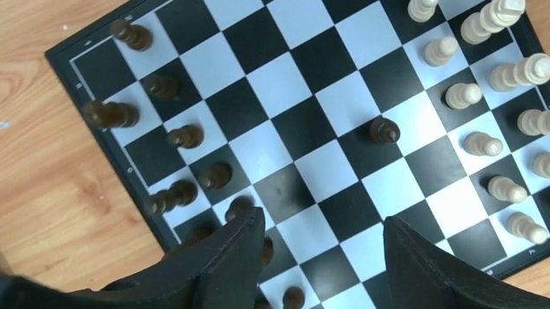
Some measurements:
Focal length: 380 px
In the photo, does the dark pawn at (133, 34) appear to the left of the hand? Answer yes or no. Yes
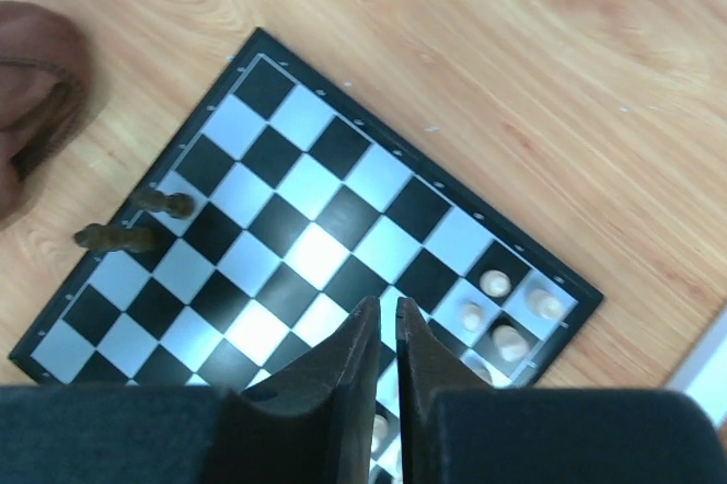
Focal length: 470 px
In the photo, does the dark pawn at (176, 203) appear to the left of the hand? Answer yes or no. Yes
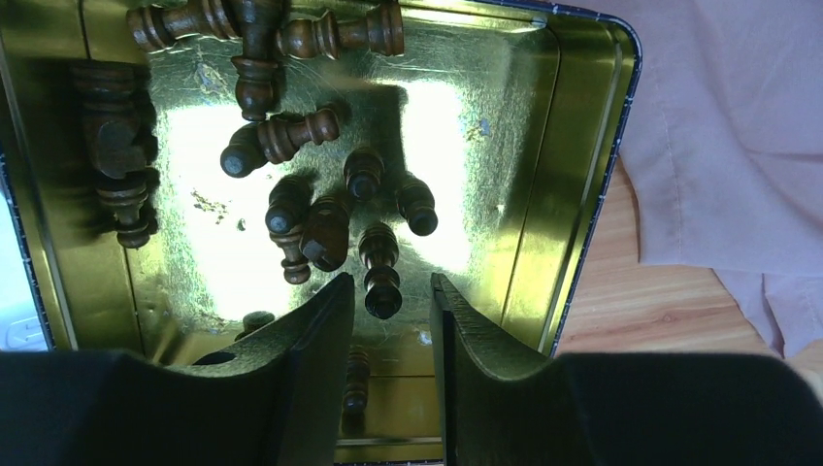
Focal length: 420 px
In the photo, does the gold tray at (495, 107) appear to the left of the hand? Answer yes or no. No
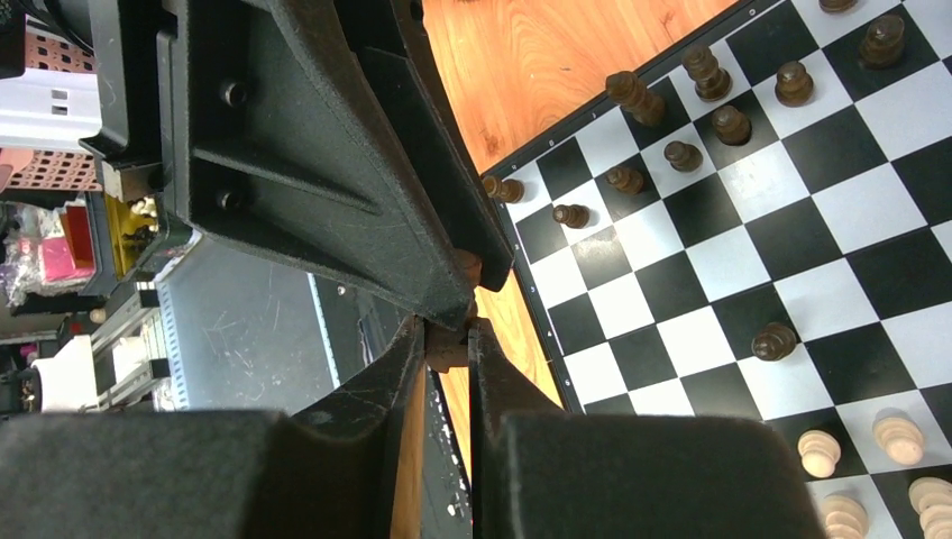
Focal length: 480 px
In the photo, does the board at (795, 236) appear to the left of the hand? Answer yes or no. No
